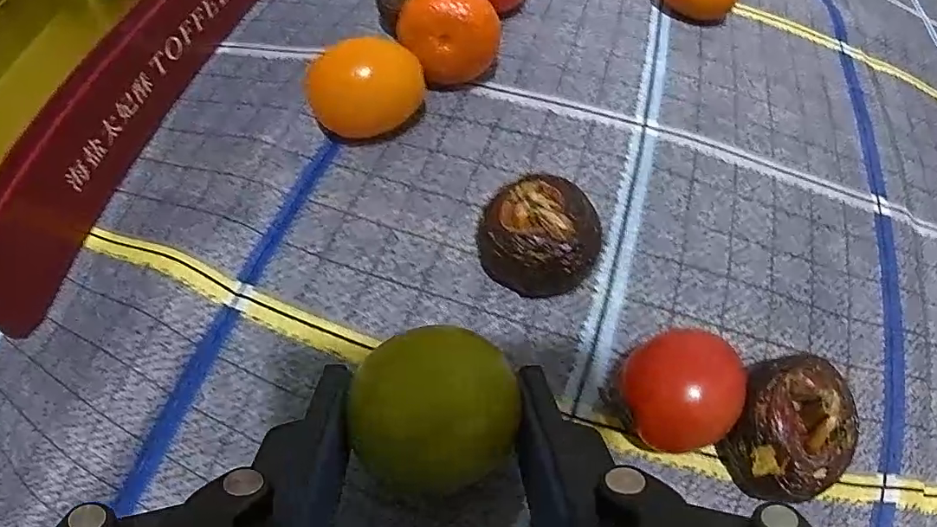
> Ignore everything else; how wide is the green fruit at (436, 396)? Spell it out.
Thirty-four millimetres.
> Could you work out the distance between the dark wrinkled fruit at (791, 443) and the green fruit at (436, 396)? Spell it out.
Eighty-seven millimetres.
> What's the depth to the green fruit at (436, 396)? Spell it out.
Ninety-seven millimetres.
